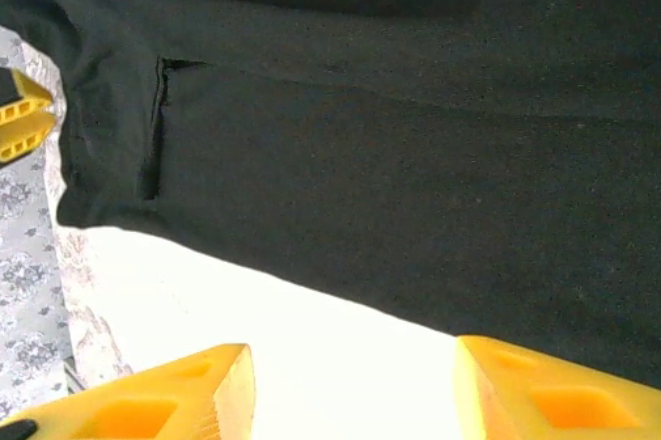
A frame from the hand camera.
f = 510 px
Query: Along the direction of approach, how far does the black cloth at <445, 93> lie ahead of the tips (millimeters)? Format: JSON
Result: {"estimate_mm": 119}
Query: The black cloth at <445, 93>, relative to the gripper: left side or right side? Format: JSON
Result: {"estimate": "right"}
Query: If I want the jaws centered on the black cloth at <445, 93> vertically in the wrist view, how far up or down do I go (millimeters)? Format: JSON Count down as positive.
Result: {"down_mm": -15}
